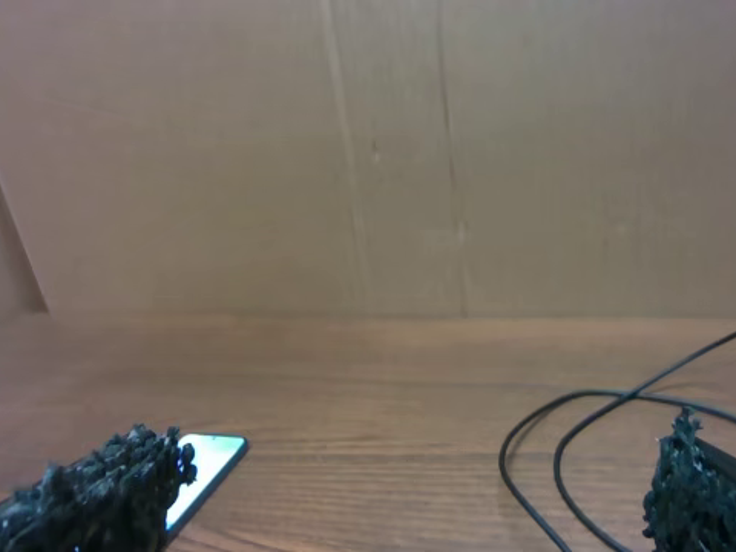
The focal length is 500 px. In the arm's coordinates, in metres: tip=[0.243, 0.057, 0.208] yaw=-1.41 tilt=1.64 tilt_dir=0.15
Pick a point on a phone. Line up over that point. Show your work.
Phone: at (218, 450)
Going straight down, the gripper lands: below the picture
Error right in the picture ≈ -0.219 m
Error up in the picture ≈ 0.293 m
Picture right, in the arm's axes = (cos(yaw), sin(yaw)) = (cos(-1.41), sin(-1.41)) = (0.160, -0.987)
Picture up, in the arm's axes = (-sin(yaw), cos(yaw)) = (0.987, 0.160)
Move = error right × picture right + error up × picture up = -0.219 × (0.160, -0.987) + 0.293 × (0.987, 0.160) = (0.254, 0.263) m
Target = tip + move = (0.243, 0.057) + (0.254, 0.263) = (0.497, 0.320) m
Distance to move = √(0.254² + 0.263²) = 0.366 m
Lined up to begin with (within 0.02 m)? 0.366 ≥ 0.02, so no
